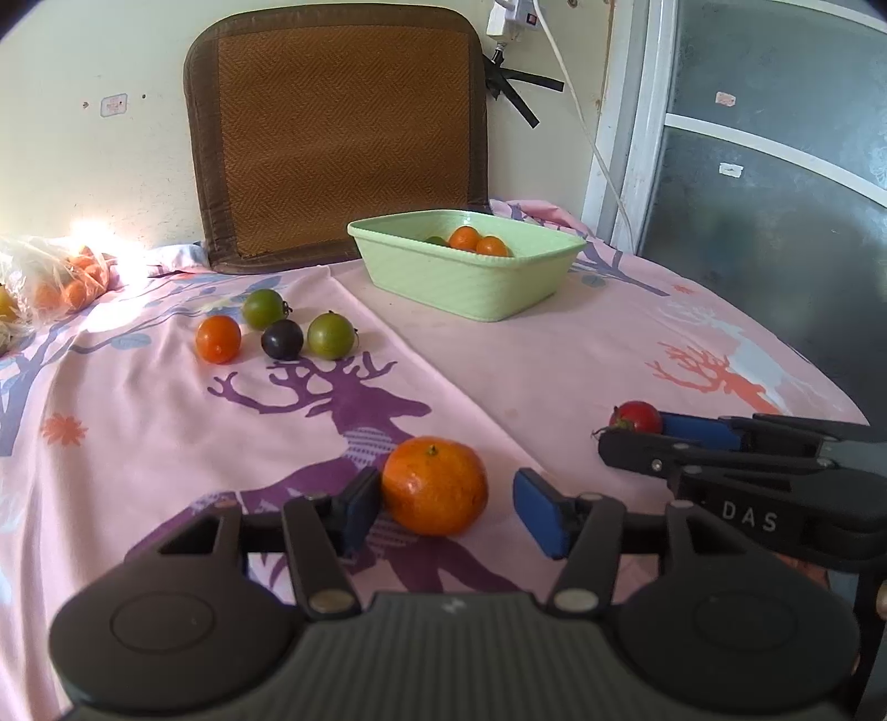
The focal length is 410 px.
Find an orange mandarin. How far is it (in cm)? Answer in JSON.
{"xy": [436, 486], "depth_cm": 13.3}
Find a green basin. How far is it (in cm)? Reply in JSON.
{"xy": [466, 266], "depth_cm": 26.8}
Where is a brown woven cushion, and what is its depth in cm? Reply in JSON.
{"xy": [339, 128], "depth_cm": 41.4}
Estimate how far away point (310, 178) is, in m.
0.429
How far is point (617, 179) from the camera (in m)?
0.651
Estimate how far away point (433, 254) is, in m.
0.277
